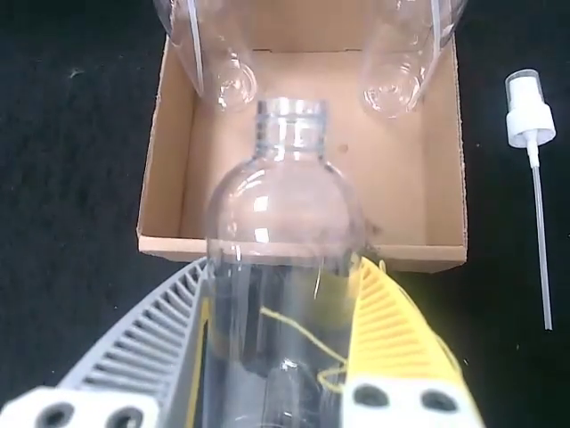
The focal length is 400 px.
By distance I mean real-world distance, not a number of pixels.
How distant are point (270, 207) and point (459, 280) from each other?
0.167 meters

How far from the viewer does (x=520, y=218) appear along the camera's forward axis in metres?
0.233

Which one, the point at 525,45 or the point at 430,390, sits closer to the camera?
the point at 430,390

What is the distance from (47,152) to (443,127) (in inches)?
10.32

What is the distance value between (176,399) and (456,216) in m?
0.168

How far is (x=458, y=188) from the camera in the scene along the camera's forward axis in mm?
203

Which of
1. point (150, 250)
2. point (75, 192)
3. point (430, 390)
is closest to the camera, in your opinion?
point (430, 390)

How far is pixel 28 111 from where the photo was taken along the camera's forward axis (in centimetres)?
30.1

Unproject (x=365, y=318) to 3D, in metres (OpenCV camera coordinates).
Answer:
(0.023, 0.028, 0.102)

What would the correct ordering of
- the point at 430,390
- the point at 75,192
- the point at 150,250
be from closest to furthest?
the point at 430,390
the point at 150,250
the point at 75,192

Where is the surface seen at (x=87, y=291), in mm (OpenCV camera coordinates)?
(-117, 51, 254)

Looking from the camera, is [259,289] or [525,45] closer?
[259,289]

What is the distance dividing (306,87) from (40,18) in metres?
0.229

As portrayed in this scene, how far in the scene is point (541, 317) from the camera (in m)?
0.216

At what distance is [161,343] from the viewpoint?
9.2 cm

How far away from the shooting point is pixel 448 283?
0.747ft

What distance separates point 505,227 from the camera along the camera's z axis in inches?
9.13

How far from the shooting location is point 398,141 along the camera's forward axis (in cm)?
25.8

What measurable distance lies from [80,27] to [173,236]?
0.198 meters

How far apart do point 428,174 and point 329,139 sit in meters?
0.065

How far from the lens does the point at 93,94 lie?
299mm

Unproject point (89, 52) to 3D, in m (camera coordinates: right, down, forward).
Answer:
(-0.142, -0.119, 0.311)

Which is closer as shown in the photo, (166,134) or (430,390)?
(430,390)
